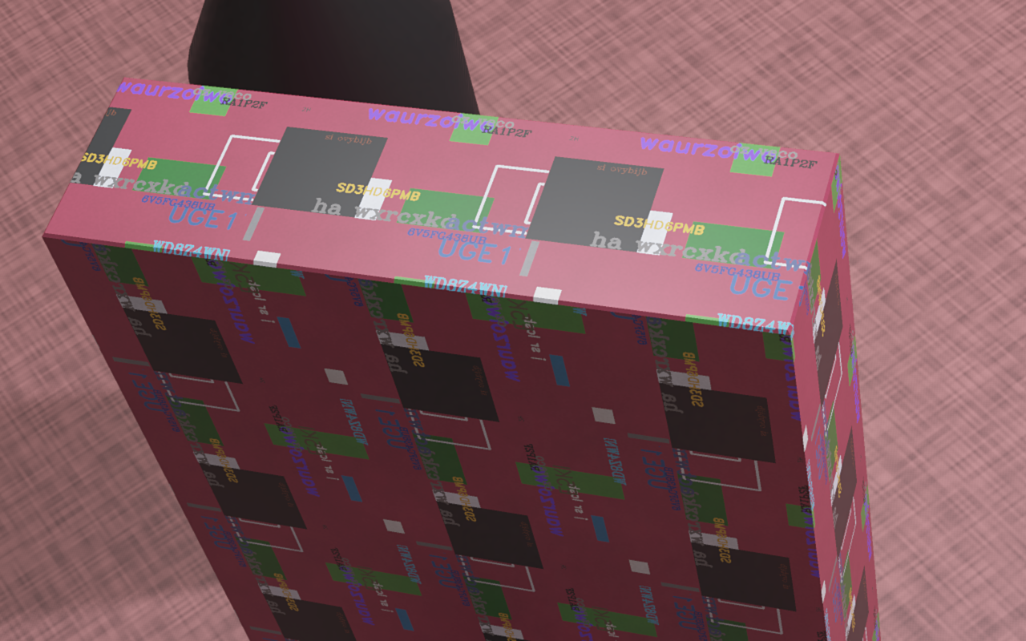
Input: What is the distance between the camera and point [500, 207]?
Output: 57.9 cm.
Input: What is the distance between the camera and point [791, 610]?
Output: 64.5 cm.
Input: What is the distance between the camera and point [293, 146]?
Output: 60.4 cm.
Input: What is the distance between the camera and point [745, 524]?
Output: 61.5 cm.
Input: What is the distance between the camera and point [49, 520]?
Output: 93.2 cm.
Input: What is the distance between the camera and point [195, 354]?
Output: 62.7 cm.
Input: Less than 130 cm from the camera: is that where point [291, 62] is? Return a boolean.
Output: True
